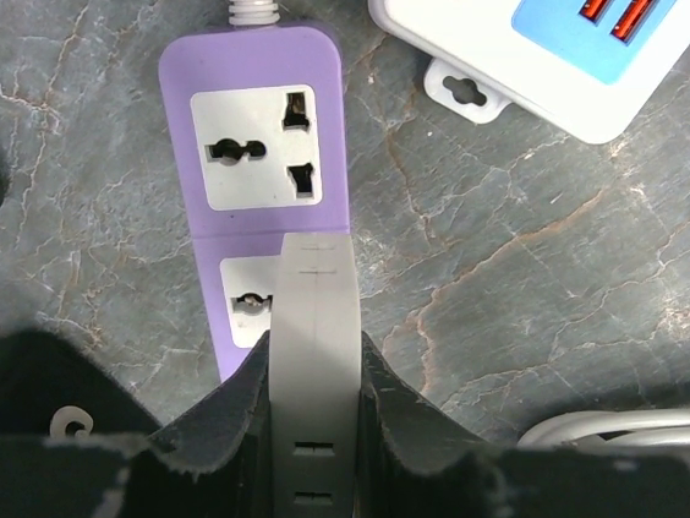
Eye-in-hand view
Prompt: I'd like to know which is nearer the camera: the spot at pixel (615, 296) or the spot at pixel (467, 97).
Response: The spot at pixel (467, 97)

Prompt: Quick one: depth of the spot at pixel (492, 120)?
Response: 17.0 centimetres

Prompt: Depth ordering question: the purple strip near (256, 162) in front of the spot at pixel (646, 216) relative to the camera? Yes or no?
Response: Yes

Prompt: What is the depth value of the spot at pixel (551, 41)?
Response: 13.7 centimetres

Prompt: I need to know which of the spot at pixel (140, 468) and the spot at pixel (523, 65) is farther from the camera.
Response: The spot at pixel (523, 65)

Prompt: Roughly how far is the spot at pixel (551, 41) from the purple strip near (256, 162) in the actual scene?
Response: 8.3 centimetres

Prompt: how far between the spot at pixel (523, 65) and the spot at pixel (615, 296)
Response: 10.9 centimetres

